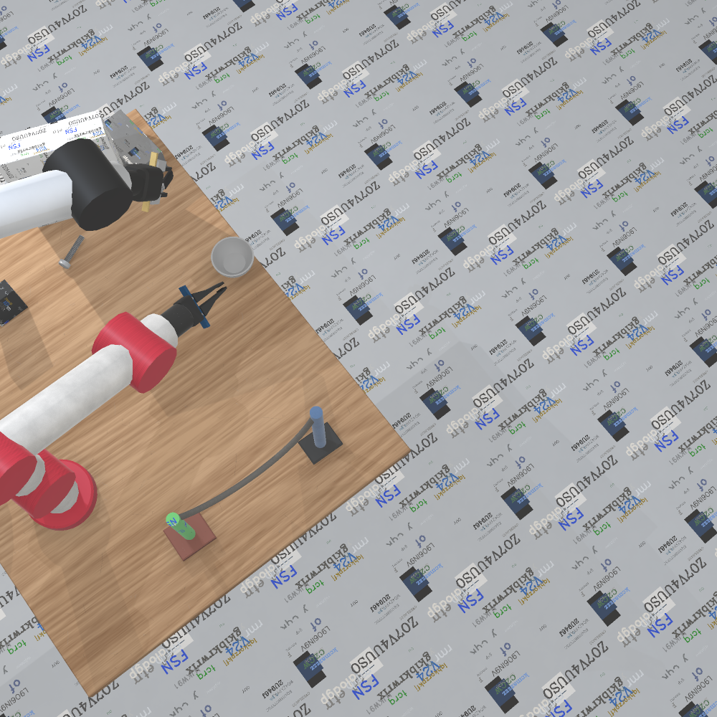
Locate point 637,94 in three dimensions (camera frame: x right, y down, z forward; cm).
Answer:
(88.1, -83.3, 321.1)

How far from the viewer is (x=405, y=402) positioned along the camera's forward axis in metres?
2.905

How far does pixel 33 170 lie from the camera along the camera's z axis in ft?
6.081

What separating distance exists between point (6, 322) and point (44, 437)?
512mm

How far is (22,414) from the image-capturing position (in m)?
1.550

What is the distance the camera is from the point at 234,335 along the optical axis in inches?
78.10

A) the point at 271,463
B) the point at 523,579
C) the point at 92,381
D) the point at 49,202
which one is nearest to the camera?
the point at 49,202

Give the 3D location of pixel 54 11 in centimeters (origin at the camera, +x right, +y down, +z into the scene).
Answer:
(-98.4, -112.1, 329.2)

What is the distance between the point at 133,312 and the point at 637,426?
1547 mm

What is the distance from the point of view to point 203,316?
1.851 m

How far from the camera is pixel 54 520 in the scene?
6.036 feet

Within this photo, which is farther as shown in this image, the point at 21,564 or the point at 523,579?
the point at 523,579

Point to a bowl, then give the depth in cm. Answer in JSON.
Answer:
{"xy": [232, 257], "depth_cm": 202.9}

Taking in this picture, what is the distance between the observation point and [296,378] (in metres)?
1.959

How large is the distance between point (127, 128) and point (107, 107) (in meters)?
1.239

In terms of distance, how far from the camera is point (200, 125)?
3170 mm

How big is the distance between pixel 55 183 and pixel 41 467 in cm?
46.3

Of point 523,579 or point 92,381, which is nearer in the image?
point 92,381
